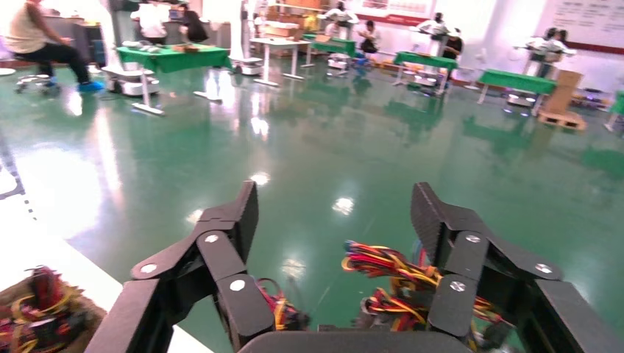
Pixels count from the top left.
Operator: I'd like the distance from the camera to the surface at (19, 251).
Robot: 77.2 cm
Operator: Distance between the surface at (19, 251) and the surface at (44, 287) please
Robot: 62.7 cm
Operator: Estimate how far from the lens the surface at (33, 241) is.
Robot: 80.9 cm
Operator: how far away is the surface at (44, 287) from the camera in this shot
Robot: 32.8 cm
